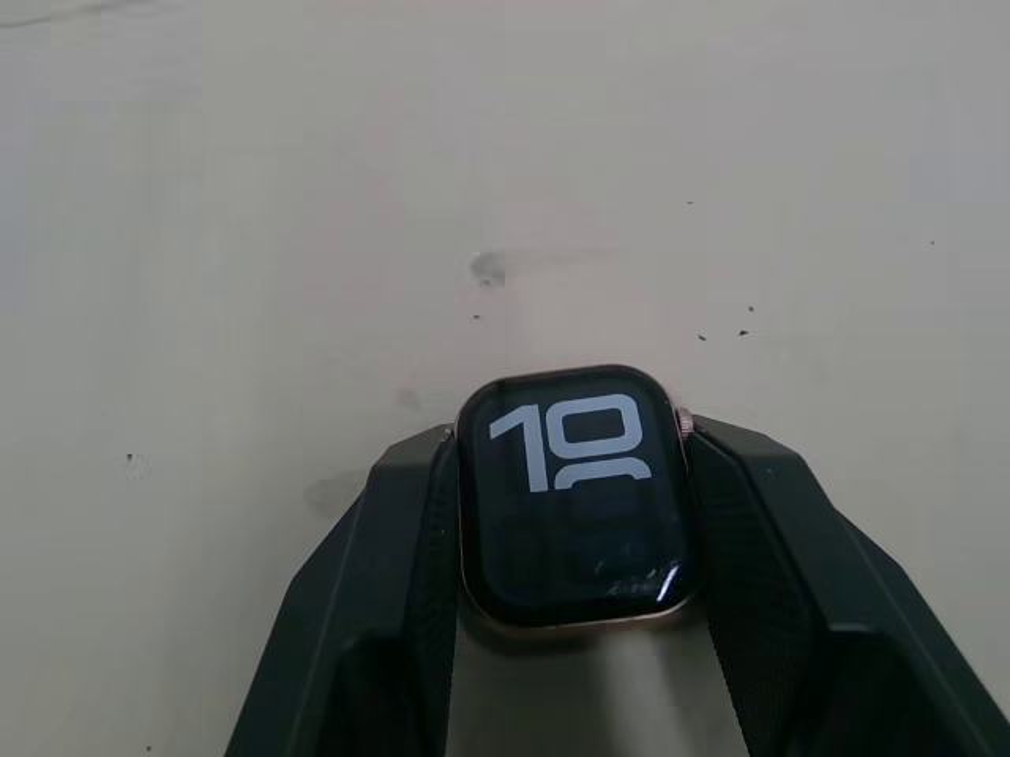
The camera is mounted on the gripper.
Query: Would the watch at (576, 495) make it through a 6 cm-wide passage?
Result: yes
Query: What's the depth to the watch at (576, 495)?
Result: ~87 mm
